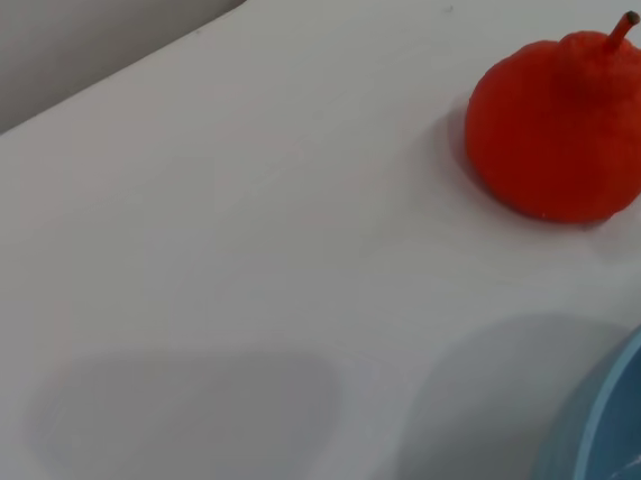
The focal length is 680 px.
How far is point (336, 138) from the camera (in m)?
0.320
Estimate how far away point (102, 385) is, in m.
0.242
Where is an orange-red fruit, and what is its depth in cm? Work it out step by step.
Location: (566, 128)
Opposite edges: (539, 41), (592, 222)
Apparent size = sqrt((592 - 539)^2 + (222 - 41)^2) = 189 px
True size ≈ 8.0 cm
Depth = focal length * true size / apparent size = 680 * 8.0 / 189 = 28.8 cm
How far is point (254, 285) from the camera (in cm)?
27.0
